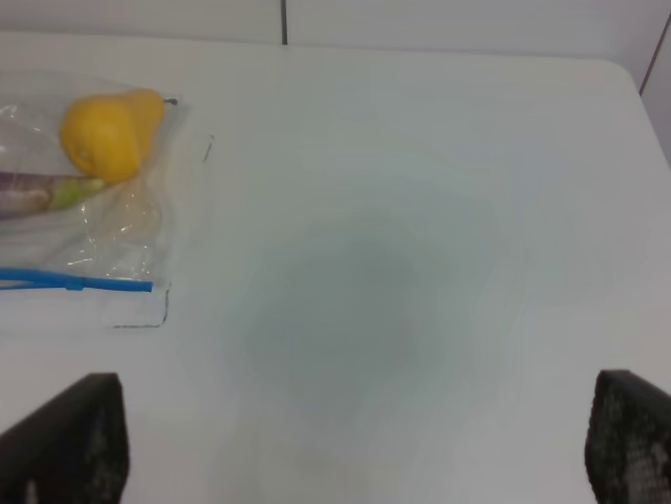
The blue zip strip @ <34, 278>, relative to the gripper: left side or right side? Left, I think.
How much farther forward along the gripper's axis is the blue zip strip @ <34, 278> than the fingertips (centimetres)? 29.4 centimetres more.
